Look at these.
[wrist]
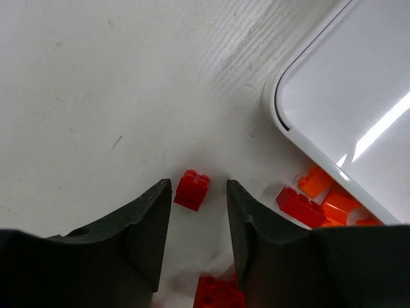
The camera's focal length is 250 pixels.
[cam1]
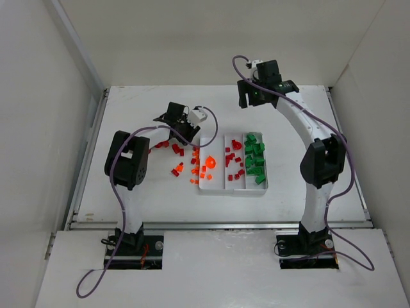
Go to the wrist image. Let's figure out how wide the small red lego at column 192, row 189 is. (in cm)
1.6 cm.

